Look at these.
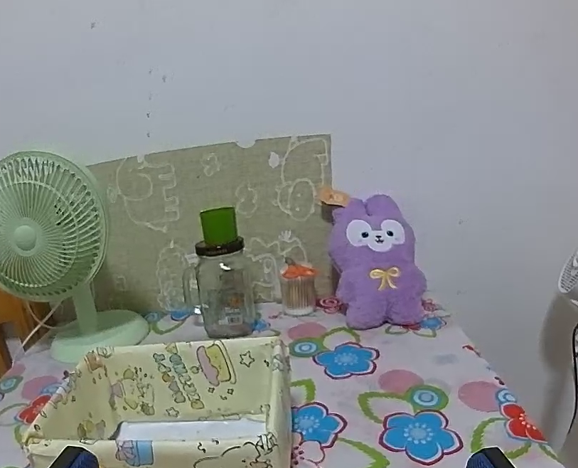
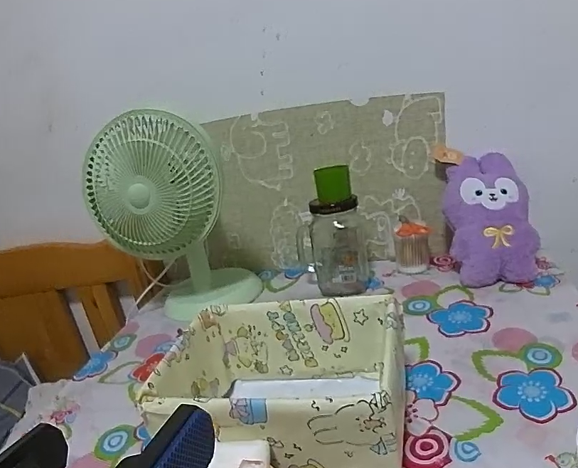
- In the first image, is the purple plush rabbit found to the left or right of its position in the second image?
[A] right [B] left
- [B] left
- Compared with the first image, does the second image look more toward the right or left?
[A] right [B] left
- [B] left
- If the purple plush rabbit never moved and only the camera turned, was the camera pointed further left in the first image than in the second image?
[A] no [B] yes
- [A] no
